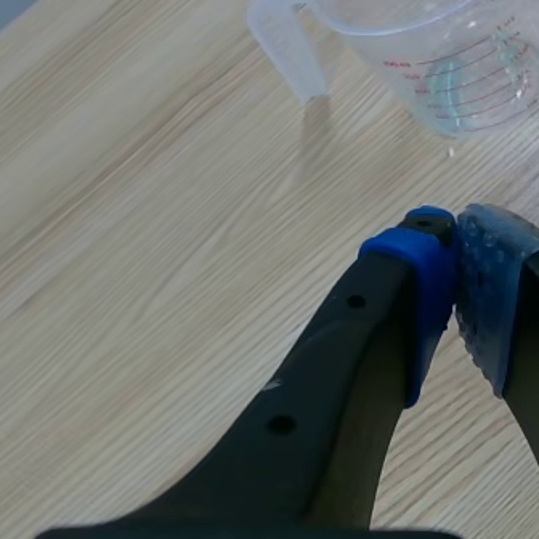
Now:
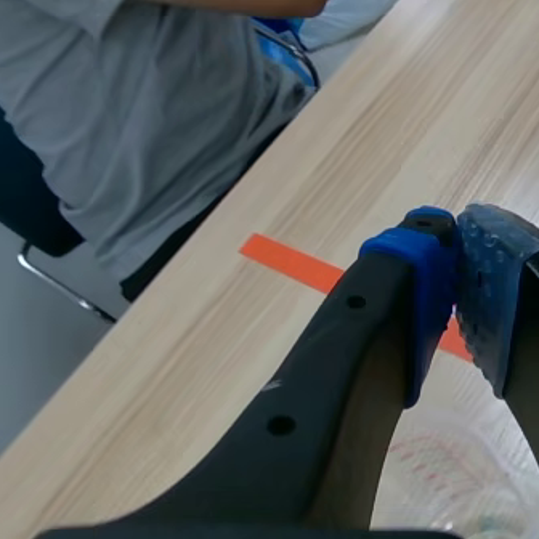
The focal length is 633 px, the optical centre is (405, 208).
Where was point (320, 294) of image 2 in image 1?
out of view
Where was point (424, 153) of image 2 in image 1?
out of view
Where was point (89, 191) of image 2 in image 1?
out of view
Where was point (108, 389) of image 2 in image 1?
out of view
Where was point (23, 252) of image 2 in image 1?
out of view
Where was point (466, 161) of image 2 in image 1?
out of view
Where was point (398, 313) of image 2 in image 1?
on the gripper
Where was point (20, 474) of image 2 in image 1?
out of view
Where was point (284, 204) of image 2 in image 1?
out of view
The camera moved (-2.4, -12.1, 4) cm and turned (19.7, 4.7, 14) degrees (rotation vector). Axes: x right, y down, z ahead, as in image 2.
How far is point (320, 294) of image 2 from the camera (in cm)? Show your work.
Same point in image 1: out of view, so can't triangulate
Estimated depth ≈ 41.5 cm
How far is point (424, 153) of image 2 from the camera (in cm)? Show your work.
Same point in image 1: out of view, so can't triangulate
Estimated depth ≈ 46.4 cm
